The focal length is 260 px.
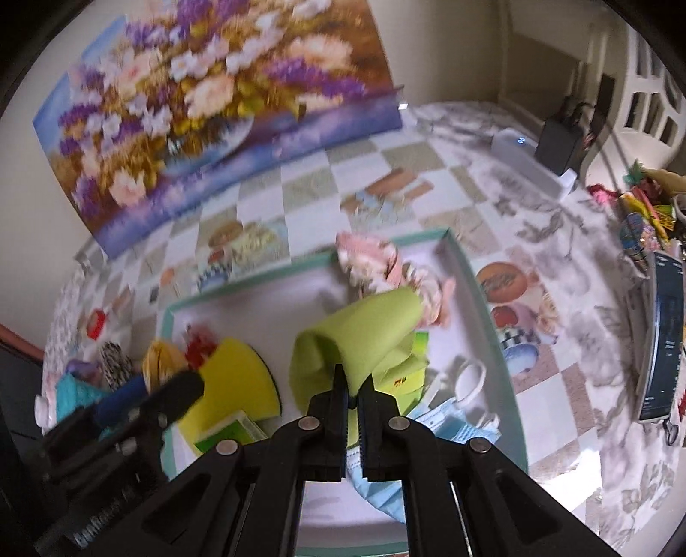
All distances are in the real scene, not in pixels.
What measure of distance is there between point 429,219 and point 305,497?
274mm

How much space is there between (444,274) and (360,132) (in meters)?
0.247

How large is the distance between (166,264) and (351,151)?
30.2cm

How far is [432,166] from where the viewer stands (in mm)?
272

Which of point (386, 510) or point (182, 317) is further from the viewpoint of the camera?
point (182, 317)

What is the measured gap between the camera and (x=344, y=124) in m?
0.306

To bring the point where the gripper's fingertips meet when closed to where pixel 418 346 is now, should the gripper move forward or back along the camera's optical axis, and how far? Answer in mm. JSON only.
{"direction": "forward", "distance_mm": 43}

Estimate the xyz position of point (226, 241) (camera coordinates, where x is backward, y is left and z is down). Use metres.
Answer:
(-0.293, 0.148, -0.074)

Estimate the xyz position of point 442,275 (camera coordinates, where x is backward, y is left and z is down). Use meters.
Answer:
(-0.215, -0.081, -0.023)

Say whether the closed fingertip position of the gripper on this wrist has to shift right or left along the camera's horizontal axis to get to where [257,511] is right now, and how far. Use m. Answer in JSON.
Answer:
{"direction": "left", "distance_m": 0.021}

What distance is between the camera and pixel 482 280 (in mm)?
208

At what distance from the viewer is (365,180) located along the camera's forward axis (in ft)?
0.920

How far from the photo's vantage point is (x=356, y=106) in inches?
11.32

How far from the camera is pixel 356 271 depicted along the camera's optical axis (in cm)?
19.0

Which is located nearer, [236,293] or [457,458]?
[457,458]

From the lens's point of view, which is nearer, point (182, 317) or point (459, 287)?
point (459, 287)

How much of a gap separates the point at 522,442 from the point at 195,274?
14.26 inches

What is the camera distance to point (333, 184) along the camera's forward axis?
11.38 inches

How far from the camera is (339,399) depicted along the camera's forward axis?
0.092m

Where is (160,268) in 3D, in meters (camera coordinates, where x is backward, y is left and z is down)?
(-0.311, 0.271, -0.048)

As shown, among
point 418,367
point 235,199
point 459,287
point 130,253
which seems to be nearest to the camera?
point 418,367

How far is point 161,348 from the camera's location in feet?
0.391

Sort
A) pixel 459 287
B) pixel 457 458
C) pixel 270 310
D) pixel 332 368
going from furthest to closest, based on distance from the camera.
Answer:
pixel 270 310, pixel 459 287, pixel 332 368, pixel 457 458

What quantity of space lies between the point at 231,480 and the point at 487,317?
0.589 feet

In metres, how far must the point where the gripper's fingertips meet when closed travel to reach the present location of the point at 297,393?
0.029

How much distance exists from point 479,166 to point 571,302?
19.1cm

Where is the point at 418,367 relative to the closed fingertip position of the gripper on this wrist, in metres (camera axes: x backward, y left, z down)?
(-0.037, -0.046, 0.007)
